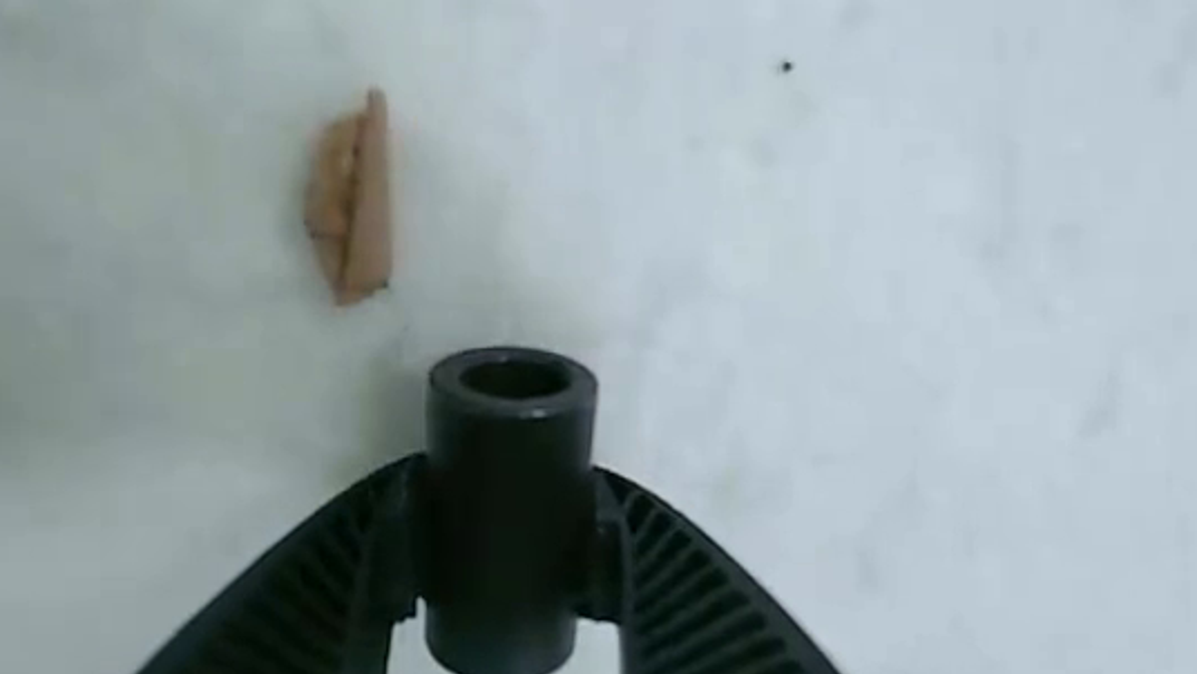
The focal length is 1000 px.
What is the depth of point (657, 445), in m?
0.126
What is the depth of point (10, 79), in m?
0.107
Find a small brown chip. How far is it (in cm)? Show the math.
Location: (351, 197)
Edges: (348, 114), (348, 302)
Size in the image = 302 − 114 = 188 px
Actual size ≈ 2.0 cm
Distance = focal length × actual size / size in the image = 1000 × 2.0 / 188 = 10.6 cm
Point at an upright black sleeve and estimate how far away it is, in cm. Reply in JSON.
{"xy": [510, 498], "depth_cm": 10.9}
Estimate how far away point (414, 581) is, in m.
0.117
